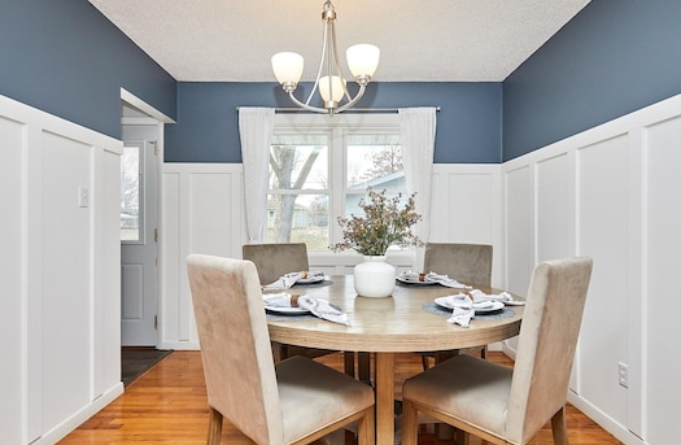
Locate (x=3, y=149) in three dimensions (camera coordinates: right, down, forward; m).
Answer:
(-1.44, -0.31, 1.67)

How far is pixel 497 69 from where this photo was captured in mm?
3361

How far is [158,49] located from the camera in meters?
2.88

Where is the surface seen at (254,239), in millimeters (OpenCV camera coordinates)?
(-741, 144, 3452)

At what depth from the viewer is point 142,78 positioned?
290 centimetres

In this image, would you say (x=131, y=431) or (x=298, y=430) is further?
(x=131, y=431)

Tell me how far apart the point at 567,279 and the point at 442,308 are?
0.47 meters

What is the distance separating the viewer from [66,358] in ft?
6.87

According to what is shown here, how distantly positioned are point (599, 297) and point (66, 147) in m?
2.99

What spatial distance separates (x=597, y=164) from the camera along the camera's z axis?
2.29m

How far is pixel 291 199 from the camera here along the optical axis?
3.66m

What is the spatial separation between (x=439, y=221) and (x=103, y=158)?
2.65 meters

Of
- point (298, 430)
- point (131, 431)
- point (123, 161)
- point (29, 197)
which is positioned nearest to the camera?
point (298, 430)

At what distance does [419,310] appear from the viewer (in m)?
1.66

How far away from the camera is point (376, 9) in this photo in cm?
236

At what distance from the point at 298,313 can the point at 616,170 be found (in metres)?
1.80

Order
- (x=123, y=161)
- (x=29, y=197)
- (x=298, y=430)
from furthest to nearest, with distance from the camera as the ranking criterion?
(x=123, y=161) → (x=29, y=197) → (x=298, y=430)

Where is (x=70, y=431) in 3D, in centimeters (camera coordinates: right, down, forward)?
(-144, 111, 212)

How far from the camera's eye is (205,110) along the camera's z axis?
356cm

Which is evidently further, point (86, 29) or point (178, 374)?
point (178, 374)

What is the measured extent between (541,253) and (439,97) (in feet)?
5.28

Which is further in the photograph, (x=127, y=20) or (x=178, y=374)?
(x=178, y=374)

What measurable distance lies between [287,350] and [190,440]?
672 millimetres
